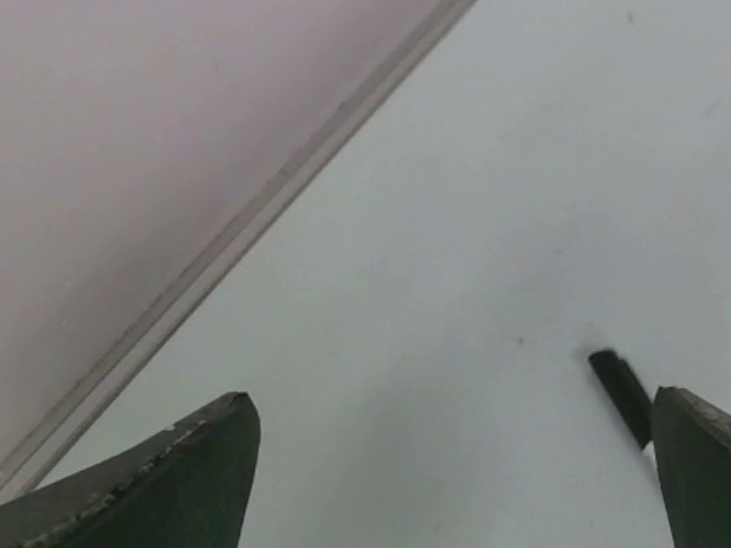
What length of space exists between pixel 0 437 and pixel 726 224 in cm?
35.7

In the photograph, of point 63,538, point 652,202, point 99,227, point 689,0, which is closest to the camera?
point 63,538

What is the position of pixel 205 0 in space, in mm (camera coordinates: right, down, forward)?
(-77, -134, 378)

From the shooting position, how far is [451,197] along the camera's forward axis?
1.184 ft

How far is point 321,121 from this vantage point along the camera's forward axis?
0.458 m

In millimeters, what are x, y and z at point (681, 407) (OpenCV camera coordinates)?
(58, 24, 125)

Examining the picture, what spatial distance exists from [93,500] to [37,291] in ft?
0.972

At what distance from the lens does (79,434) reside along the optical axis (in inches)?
12.85

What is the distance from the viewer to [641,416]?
0.831ft

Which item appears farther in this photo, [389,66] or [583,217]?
[389,66]

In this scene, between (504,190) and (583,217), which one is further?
(504,190)

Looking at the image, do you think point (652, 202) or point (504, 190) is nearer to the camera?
point (652, 202)

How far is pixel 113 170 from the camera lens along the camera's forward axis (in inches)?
14.57

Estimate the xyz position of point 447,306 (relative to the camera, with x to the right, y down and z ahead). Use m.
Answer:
(0.037, 0.015, 0.318)

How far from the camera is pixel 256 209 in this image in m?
0.412

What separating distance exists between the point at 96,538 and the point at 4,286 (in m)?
0.293

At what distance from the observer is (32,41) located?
12.59 inches

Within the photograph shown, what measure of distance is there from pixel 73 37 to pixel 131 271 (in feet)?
0.380

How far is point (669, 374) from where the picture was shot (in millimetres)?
270

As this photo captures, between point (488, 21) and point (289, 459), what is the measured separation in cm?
30.3

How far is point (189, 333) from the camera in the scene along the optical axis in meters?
0.344

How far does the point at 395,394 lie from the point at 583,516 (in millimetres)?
90

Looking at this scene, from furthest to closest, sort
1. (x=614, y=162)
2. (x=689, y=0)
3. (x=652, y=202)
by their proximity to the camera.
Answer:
(x=689, y=0) > (x=614, y=162) > (x=652, y=202)
